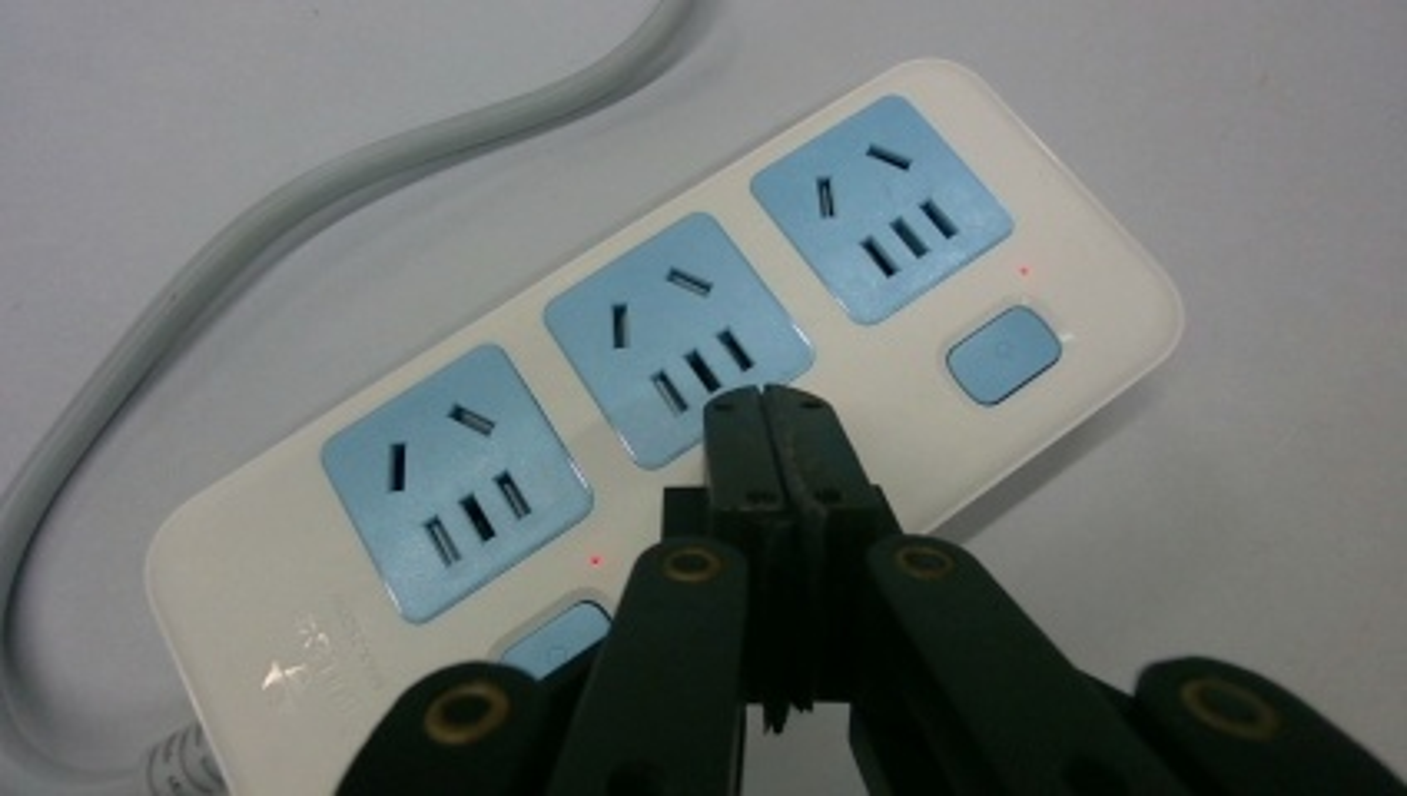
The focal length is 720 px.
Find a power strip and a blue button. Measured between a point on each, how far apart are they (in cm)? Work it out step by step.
Power strip: pixel (897, 270), depth ≈ 12.1 cm
Blue button: pixel (1010, 353), depth ≈ 11.6 cm
Difference in the image plane ≈ 2.2 cm
Depth difference = 12.1 − 11.6 = 0.5 cm
Total distance = √(difference in the image plane² + depth difference²) = √(2.2² + 0.5²) = 2.3 cm
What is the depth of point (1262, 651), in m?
0.131
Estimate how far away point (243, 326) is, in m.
0.156
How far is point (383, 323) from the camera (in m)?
0.155
